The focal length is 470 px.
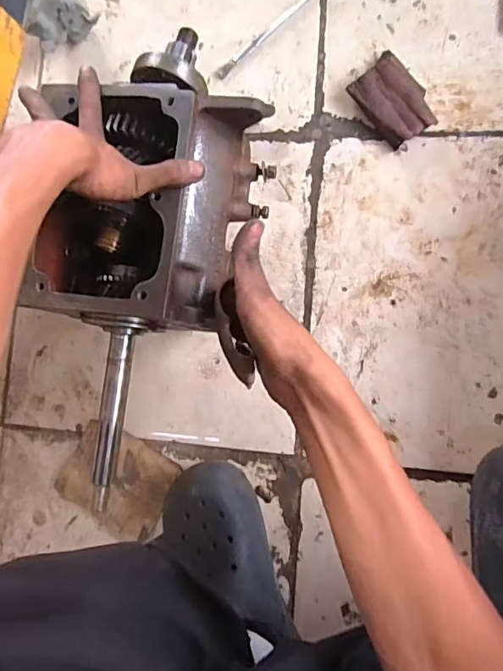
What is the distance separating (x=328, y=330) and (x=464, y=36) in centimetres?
39.8

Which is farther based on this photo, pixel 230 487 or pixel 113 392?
pixel 230 487

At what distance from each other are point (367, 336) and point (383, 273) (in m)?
0.079

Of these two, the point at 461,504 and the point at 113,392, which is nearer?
the point at 113,392

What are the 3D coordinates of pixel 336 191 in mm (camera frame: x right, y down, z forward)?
(107, -181, 577)

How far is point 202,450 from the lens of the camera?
0.601m

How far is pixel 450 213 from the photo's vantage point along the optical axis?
0.548 metres

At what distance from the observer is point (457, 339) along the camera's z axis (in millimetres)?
539

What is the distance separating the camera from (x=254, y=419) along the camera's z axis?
1.936ft

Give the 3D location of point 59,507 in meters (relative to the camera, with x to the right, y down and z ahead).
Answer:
(-0.247, 0.222, 0.635)

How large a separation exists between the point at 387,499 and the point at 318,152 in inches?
17.01

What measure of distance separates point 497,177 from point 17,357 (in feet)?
2.154

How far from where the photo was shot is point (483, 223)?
0.540 m

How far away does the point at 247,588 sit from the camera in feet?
1.675

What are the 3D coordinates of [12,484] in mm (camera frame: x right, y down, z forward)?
(-316, 196, 651)

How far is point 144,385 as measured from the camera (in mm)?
612

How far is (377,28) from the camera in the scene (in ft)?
1.874

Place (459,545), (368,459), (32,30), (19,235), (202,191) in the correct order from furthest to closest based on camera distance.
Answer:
(32,30)
(459,545)
(202,191)
(368,459)
(19,235)

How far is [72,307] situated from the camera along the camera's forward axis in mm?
404

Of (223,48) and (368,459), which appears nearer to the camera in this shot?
(368,459)

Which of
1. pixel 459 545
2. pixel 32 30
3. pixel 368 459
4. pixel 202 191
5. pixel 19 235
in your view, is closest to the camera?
pixel 19 235

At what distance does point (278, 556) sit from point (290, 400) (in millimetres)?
317

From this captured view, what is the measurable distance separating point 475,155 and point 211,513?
51.4cm
